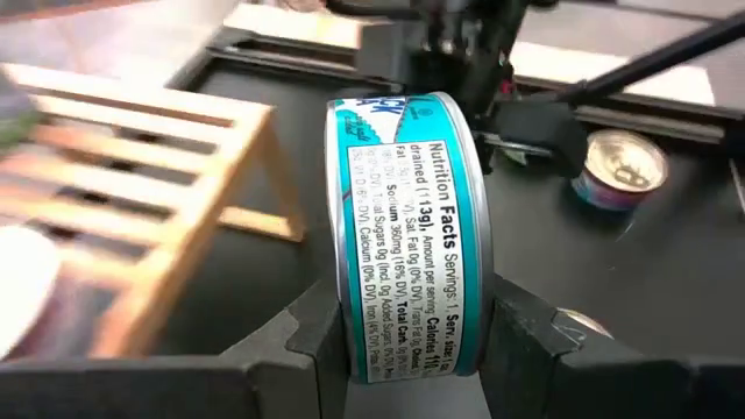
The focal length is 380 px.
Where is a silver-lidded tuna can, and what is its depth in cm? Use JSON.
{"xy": [408, 193], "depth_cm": 8.1}
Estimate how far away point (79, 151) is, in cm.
24.9
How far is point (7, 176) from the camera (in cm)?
23.9
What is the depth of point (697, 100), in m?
0.483
